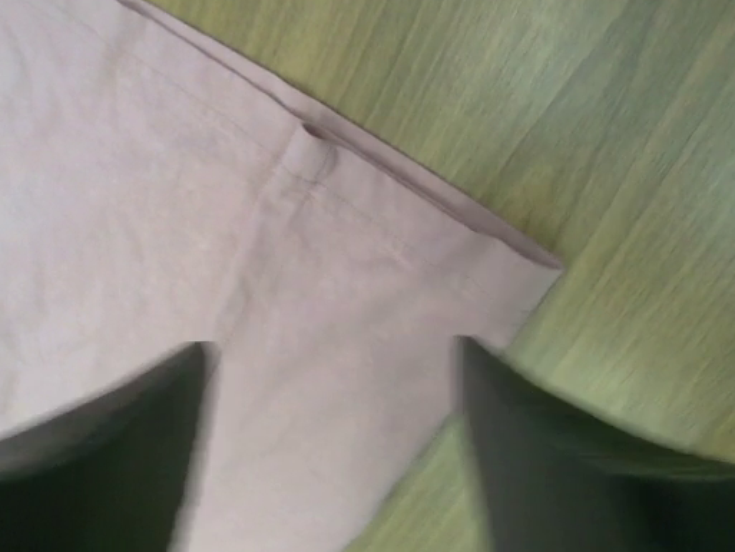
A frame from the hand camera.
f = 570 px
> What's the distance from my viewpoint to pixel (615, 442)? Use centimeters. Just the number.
8.1
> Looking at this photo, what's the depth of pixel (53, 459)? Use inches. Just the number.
2.9
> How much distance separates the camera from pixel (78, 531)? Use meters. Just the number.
0.077
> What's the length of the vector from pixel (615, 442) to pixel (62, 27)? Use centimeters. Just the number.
30.1
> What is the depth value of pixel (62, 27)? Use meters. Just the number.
0.270
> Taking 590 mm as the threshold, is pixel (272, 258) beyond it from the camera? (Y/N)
N
